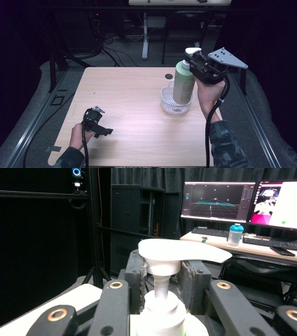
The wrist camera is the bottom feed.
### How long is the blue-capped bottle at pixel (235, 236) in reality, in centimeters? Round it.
Approximately 16 centimeters.

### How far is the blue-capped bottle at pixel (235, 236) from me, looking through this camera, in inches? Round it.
I'd say 43 inches.

